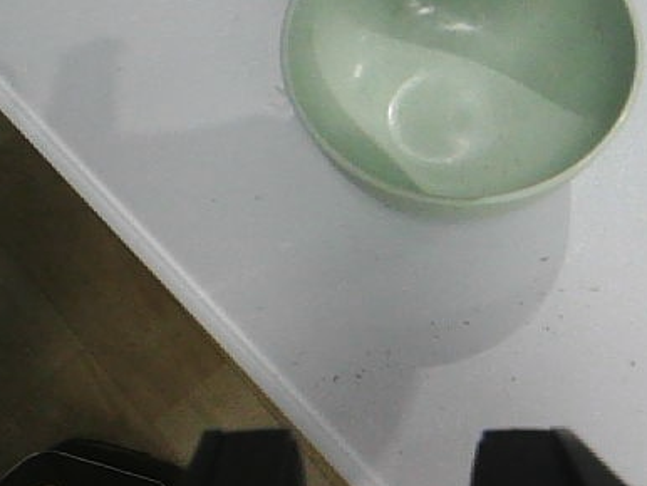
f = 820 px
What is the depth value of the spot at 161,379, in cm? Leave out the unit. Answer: 116.2
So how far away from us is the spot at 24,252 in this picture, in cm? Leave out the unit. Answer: 126.8
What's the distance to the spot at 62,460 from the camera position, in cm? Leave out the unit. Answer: 103.9
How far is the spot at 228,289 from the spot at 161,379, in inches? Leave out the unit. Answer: 33.9
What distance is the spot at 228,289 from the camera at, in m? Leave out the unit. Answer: 0.339
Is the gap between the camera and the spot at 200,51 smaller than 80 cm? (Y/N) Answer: Y
